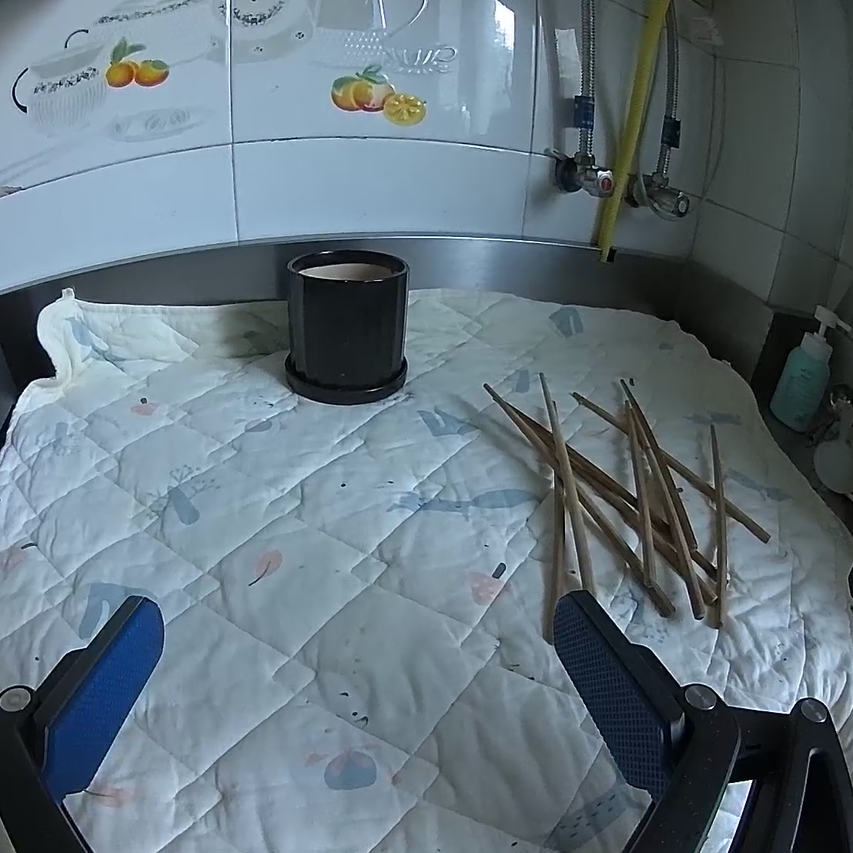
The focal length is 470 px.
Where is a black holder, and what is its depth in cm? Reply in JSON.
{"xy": [346, 297], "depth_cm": 35.2}
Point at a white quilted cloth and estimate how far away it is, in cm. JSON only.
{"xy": [358, 731], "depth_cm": 19.1}
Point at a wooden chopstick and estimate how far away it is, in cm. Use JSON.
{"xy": [674, 509], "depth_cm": 28.6}
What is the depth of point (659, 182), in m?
0.434
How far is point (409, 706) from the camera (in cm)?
20.1
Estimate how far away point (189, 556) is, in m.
0.271
